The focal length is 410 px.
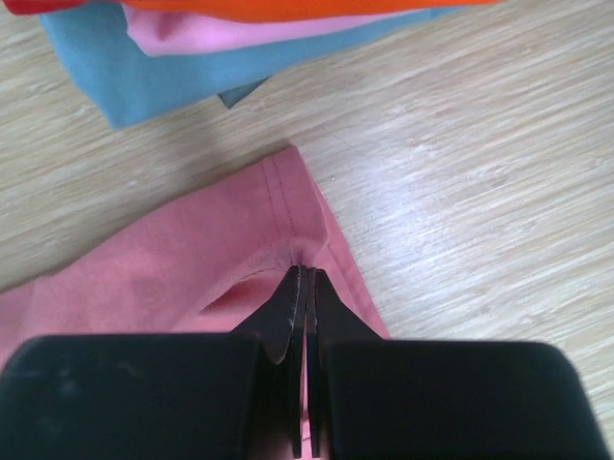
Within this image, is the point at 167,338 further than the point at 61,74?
No

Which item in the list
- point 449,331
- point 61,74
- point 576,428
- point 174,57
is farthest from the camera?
point 449,331

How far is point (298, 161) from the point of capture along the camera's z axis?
0.692ft

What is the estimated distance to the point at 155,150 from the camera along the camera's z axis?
0.686 ft

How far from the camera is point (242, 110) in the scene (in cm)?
20.9

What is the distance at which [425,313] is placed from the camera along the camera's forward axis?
24.0 cm

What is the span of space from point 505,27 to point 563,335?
0.617ft

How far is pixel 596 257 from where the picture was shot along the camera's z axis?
243 mm

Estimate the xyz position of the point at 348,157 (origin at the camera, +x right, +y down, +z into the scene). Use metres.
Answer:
(0.022, -0.039, 0.218)

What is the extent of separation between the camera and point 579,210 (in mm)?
235

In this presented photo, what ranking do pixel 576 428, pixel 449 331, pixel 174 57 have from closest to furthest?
pixel 576 428 → pixel 174 57 → pixel 449 331

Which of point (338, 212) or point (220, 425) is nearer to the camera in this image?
point (220, 425)

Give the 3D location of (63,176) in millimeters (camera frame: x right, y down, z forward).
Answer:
(-124, -28, 208)

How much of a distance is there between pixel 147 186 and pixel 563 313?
258mm

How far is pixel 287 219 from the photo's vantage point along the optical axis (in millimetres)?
210

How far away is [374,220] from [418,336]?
7.8 cm

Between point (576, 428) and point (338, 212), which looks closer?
point (576, 428)

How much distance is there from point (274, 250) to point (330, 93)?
8.7 centimetres

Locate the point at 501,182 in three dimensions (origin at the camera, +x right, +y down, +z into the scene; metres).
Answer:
(0.111, -0.027, 0.228)

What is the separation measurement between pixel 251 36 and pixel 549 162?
180mm

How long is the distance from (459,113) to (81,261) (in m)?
0.217

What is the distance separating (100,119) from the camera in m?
0.204

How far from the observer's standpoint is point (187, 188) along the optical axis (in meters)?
0.214
